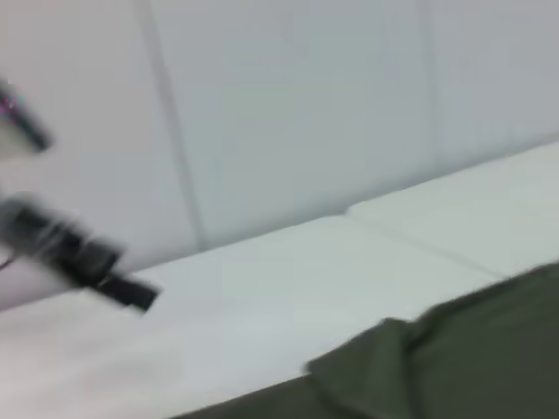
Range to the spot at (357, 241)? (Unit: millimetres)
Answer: about 799 millimetres
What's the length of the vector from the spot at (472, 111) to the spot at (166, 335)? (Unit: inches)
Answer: about 23.8 inches
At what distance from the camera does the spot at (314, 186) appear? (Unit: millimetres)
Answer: about 930 millimetres
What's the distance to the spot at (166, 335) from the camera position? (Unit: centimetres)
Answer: about 63.9 centimetres
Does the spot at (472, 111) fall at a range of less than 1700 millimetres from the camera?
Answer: yes
